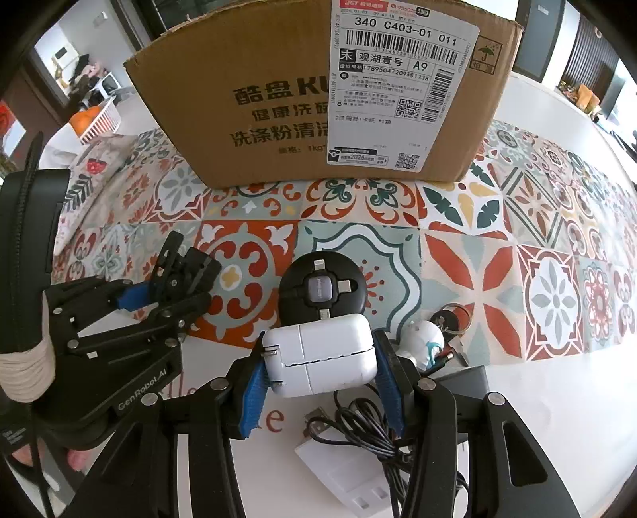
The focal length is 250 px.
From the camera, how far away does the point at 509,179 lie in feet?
0.60

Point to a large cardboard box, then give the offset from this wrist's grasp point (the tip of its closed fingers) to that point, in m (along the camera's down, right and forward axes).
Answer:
(331, 96), offset (-0.138, 0.004, -0.016)

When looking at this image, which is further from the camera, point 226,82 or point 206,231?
point 206,231

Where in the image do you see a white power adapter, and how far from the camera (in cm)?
[323, 365], 8.7 cm

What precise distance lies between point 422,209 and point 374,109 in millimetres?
90

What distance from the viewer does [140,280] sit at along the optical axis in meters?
0.19

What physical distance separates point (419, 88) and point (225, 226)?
0.18m

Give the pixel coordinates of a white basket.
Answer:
(100, 120)

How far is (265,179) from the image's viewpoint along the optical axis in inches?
7.56

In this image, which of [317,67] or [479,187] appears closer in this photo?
[317,67]

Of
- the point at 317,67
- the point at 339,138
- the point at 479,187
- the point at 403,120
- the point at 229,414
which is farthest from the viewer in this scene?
the point at 479,187

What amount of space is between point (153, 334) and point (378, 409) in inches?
5.05

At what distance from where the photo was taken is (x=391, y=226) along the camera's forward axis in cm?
17.7

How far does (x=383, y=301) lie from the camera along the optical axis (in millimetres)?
160

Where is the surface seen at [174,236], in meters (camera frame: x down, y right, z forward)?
(-0.025, -0.096, 0.138)

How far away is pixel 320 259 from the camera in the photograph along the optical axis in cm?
14.8

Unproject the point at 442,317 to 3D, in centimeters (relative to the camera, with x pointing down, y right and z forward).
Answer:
(2.8, 8.0, 14.7)

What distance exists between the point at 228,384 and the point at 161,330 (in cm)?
6.4

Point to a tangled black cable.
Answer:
(363,432)

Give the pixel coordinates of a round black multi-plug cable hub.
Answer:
[323,289]

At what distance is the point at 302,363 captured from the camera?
0.09 meters

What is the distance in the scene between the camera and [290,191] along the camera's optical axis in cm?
19.8

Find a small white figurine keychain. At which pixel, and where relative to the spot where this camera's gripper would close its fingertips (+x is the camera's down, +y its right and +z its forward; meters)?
(424, 343), offset (0.002, 0.056, -0.005)
